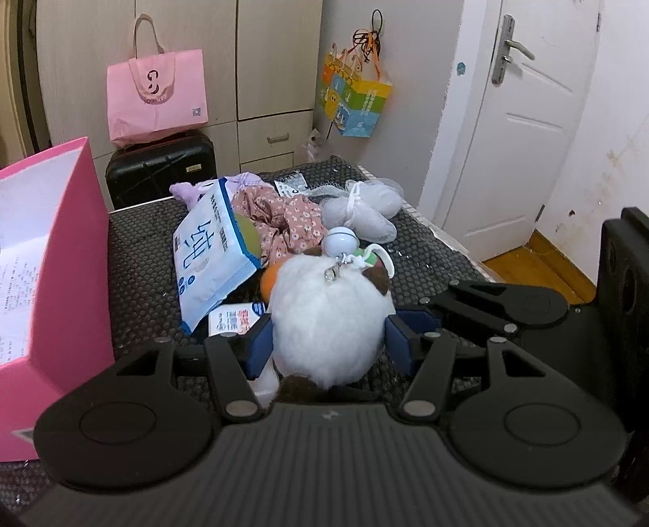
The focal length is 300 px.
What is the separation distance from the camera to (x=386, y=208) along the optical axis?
294mm

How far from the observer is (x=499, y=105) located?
72.7cm

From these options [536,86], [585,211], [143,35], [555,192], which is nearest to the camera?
[143,35]

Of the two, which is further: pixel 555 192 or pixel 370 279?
pixel 555 192

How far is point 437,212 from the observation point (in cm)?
92.2

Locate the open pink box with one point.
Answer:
(61, 251)

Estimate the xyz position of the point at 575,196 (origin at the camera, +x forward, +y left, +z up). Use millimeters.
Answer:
(1128, -1245, 274)

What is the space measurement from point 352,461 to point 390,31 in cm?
98.6

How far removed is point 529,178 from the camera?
1.051 meters

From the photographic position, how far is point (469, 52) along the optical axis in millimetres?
580

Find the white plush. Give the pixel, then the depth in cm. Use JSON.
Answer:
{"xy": [331, 320], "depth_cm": 14.0}

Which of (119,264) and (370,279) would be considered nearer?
(370,279)

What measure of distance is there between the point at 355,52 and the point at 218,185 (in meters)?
0.792

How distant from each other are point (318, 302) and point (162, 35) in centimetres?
102.4

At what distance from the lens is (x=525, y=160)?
0.958 metres

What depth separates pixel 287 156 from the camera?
1.280 meters

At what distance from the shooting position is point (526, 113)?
79.7 cm

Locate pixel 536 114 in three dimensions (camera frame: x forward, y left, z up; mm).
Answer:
(822, -757, 492)

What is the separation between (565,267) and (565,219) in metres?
0.267
